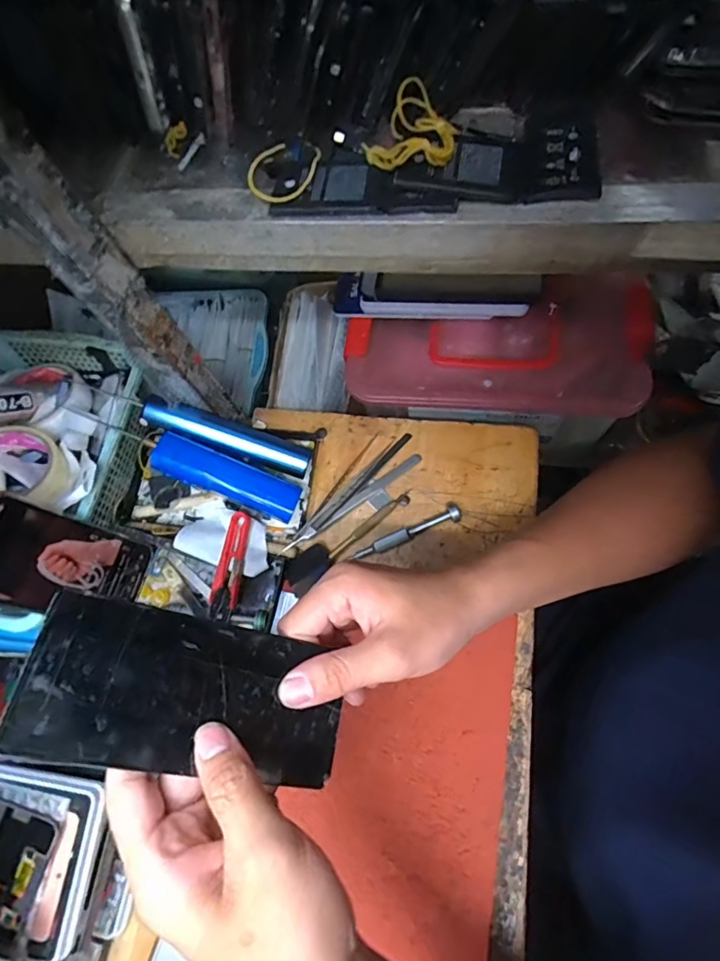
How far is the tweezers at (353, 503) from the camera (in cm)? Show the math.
Edges: (295, 542), (422, 459)
True size parallel to the image plane ≈ 14.3 cm
Size in the image = √((422 − 295)² + (542 − 459)²) = 152 px
Focal length ≈ 480 px
Depth = focal length × true size / size in the image = 480 × 14.3 / 152 = 45.2 cm
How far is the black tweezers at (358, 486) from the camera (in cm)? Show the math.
Edges: (293, 541), (411, 436)
True size parallel to the image plane ≈ 14.8 cm
Size in the image = √((411 − 293)² + (541 − 436)²) = 158 px
Depth = focal length × true size / size in the image = 480 × 14.8 / 158 = 45.0 cm
